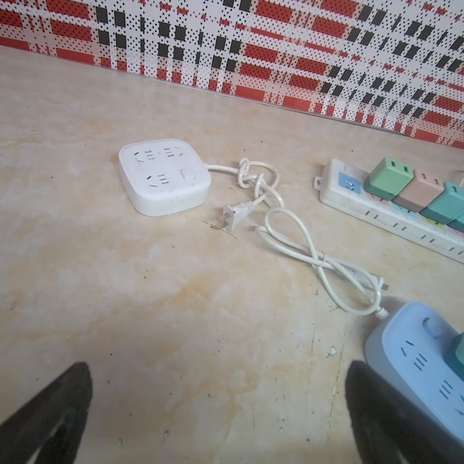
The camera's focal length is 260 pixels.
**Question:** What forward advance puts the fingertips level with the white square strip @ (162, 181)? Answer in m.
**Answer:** 0.228 metres

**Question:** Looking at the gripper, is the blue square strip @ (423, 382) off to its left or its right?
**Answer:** right

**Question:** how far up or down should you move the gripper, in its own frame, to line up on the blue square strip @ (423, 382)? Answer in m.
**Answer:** down: 0.125 metres

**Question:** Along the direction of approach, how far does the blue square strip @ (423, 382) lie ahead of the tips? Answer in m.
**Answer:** 0.083 metres

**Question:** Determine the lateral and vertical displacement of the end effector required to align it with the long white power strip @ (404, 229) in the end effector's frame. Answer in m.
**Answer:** right: 0.268 metres, down: 0.080 metres

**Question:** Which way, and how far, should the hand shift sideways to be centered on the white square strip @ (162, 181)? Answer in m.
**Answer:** left: 0.061 metres

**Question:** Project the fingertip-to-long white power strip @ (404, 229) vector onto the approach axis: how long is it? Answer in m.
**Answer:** 0.269 metres

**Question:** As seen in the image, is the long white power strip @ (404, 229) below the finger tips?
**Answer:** no

